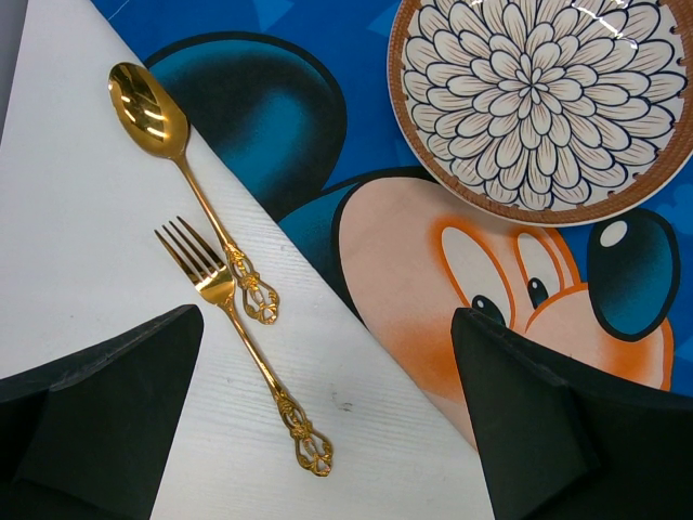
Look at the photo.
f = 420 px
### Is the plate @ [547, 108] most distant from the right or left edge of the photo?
left

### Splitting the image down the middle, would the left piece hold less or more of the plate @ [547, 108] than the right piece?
less

